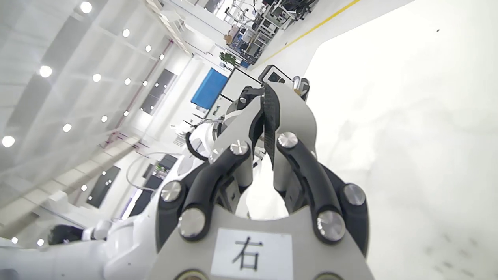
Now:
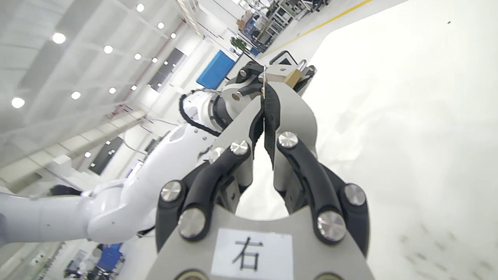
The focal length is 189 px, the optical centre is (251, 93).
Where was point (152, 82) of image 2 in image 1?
[144, 106]
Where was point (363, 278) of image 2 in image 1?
on the gripper
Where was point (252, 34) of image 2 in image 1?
[240, 48]
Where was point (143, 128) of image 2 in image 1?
[139, 154]
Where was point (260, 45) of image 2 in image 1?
[250, 57]
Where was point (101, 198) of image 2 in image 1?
[113, 240]
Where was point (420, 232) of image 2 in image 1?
[443, 241]
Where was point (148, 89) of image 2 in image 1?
[141, 113]
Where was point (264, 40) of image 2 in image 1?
[253, 52]
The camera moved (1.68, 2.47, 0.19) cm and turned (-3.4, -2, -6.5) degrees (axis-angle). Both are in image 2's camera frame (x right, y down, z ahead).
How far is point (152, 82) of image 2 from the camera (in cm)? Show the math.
Match in image 1: (144, 106)
Lens distortion: small
With the camera's turn undone = (144, 106) rotated by (3.4, 2, 6.5) degrees = (152, 83)
Parallax in y = 83 - 82 = 1 px, too small to triangulate
Depth ~ 682.7 cm
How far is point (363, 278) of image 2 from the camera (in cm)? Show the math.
Match in image 1: it moves with the camera, so can't triangulate
Depth ~ 5.2 cm
